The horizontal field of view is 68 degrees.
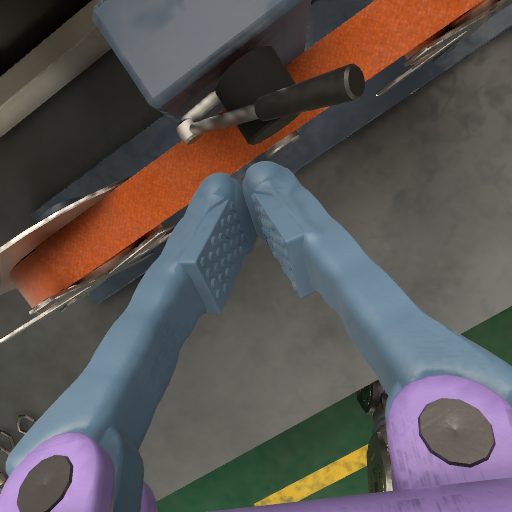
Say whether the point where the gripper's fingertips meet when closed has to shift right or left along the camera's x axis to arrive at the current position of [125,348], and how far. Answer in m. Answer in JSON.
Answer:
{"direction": "left", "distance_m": 0.027}

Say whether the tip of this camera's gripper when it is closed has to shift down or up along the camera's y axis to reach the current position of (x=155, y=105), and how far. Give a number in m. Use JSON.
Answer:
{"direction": "up", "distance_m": 0.074}

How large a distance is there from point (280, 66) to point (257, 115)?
0.047 metres

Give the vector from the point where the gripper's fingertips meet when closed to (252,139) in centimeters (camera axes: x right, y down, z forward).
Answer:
(0.0, -5.1, 9.7)

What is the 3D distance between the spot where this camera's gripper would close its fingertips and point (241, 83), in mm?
114

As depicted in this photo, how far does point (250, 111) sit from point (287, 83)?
3.7 centimetres

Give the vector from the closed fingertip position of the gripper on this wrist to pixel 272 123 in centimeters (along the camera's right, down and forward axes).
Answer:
(1.2, -5.7, 8.5)

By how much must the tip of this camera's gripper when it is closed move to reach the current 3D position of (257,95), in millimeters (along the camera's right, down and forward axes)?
(3, -72, 82)

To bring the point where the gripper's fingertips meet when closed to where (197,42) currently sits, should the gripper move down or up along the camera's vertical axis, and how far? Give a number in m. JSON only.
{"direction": "up", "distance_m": 0.107}

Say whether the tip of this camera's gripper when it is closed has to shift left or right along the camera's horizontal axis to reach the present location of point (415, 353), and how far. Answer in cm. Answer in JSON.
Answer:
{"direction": "right", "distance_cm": 2.9}

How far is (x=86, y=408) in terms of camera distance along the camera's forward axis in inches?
2.94

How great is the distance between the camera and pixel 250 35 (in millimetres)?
225

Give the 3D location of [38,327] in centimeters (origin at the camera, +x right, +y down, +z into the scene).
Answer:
(-37.6, 12.4, 65.9)

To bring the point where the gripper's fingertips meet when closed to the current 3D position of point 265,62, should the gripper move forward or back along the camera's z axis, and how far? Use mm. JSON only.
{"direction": "forward", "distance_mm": 81}

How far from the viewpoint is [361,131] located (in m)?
0.566

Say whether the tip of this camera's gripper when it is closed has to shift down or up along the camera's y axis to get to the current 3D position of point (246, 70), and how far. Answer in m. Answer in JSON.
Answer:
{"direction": "up", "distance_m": 0.085}

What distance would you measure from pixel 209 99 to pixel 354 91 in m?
0.114

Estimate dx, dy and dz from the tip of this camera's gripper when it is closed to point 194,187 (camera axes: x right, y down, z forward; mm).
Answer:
(-49, -38, 183)

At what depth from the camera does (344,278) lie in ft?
0.274

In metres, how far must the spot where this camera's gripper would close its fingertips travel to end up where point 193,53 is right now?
0.140
